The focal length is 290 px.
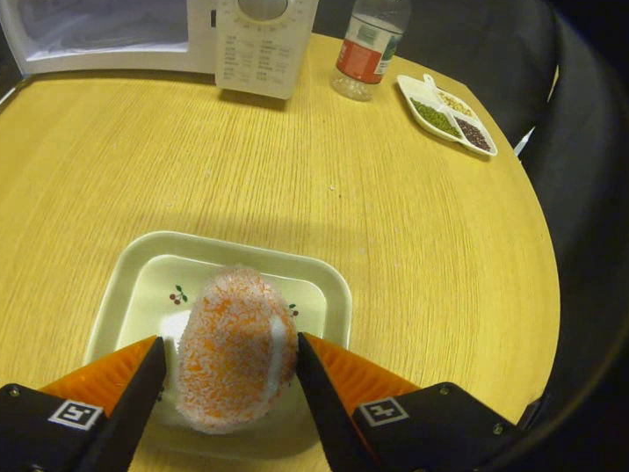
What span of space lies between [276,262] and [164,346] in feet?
0.30

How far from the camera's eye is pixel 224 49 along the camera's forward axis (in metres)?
0.19

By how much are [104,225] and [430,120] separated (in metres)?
0.38

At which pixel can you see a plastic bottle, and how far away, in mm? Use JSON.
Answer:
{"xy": [371, 35], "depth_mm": 222}

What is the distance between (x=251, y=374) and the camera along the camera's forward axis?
0.11 m

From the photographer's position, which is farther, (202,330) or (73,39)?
(73,39)

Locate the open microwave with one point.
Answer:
(270,8)

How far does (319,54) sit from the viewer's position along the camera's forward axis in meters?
0.36

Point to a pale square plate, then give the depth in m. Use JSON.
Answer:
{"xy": [129, 281], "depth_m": 0.147}

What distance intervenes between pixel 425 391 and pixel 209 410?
0.09 m

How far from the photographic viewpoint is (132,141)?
195mm

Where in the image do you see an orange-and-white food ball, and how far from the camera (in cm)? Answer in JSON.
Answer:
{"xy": [235, 352], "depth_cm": 11.6}

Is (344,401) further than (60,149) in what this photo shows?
No

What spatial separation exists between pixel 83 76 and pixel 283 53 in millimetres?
265

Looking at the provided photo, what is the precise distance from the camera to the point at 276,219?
0.20 m

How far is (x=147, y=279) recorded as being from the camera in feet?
0.51

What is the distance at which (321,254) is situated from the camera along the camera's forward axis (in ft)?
0.66

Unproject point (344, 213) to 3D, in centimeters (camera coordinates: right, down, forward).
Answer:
(2.5, -2.0, 22.4)

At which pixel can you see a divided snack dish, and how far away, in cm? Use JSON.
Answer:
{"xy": [448, 114], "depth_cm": 34.0}

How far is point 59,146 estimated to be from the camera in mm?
168

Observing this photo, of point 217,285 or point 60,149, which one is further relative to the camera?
point 60,149

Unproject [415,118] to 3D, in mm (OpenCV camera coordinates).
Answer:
(141, -163, 320)
